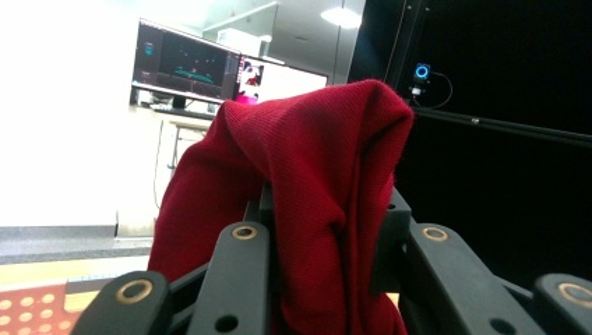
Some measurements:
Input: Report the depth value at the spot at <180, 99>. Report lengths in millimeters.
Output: 1854 mm
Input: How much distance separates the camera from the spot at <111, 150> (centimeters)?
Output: 168 cm
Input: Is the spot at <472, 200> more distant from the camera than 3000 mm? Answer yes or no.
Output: no
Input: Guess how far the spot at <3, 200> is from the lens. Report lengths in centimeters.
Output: 148 cm
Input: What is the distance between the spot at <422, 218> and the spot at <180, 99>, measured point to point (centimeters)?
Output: 154 cm
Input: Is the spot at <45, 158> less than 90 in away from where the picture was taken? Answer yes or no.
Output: yes
